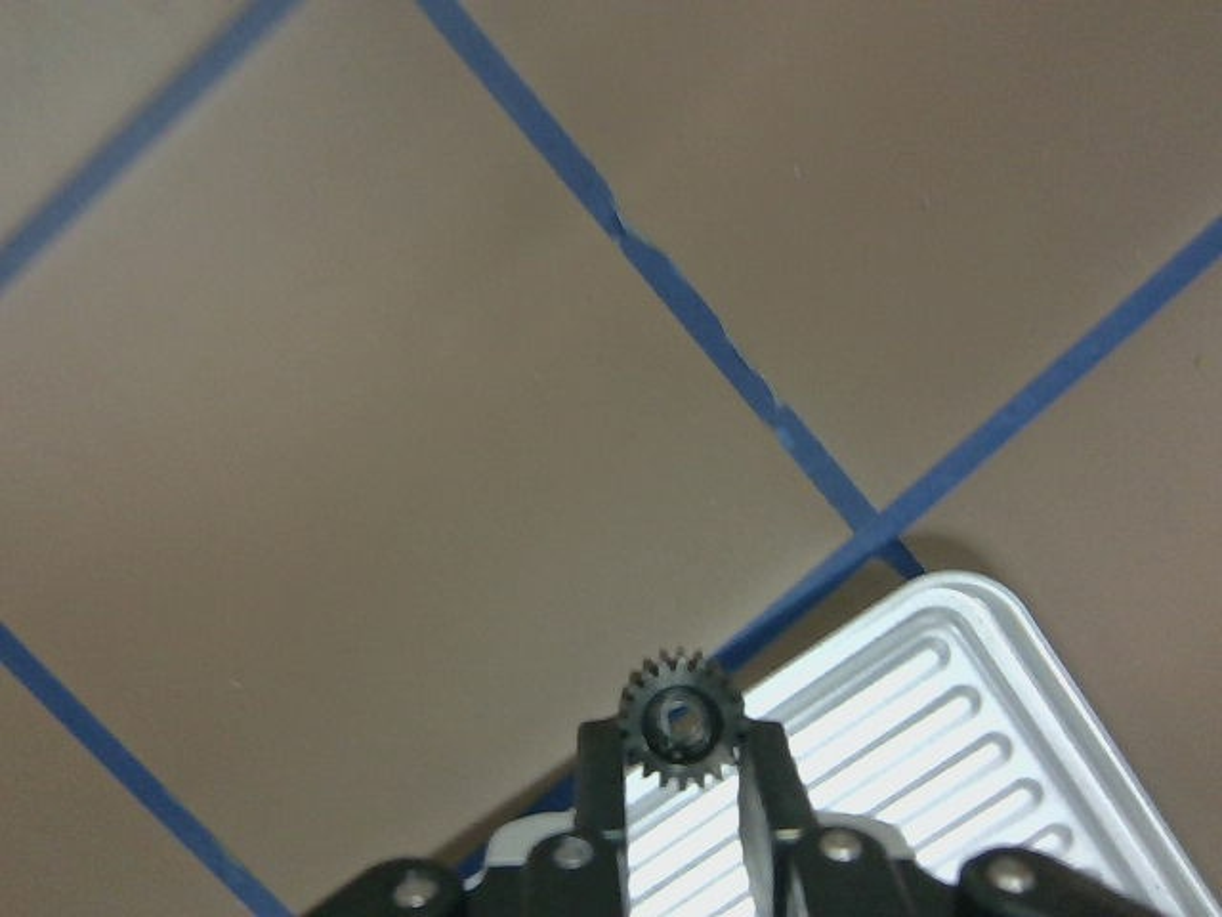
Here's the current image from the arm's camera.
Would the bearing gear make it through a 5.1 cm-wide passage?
yes

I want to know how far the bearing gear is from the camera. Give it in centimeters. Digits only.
15.7

